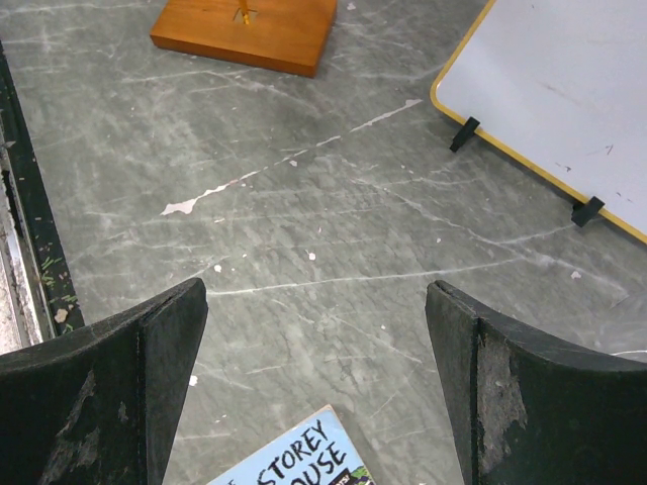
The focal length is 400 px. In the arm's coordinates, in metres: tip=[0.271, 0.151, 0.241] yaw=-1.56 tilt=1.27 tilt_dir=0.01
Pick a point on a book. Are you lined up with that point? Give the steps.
Book: at (315, 454)
Spot straight below the gripper: (325, 354)
Error right in the picture ≈ -0.008 m
Error up in the picture ≈ -0.080 m
Picture right, in the arm's axes = (cos(yaw), sin(yaw)) = (cos(-1.56), sin(-1.56)) = (0.011, -1.000)
Picture up, in the arm's axes = (-sin(yaw), cos(yaw)) = (1.000, 0.011)
Move = error right × picture right + error up × picture up = -0.008 × (0.011, -1.000) + (-0.080) × (1.000, 0.011) = (-0.080, 0.007) m
Goal = tip + move = (0.271, 0.151) + (-0.080, 0.007) = (0.191, 0.158) m
Distance to move = √((-0.080)² + 0.007²) = 0.080 m
Lined up (within 0.02 m)? 0.080 ≥ 0.02, so no
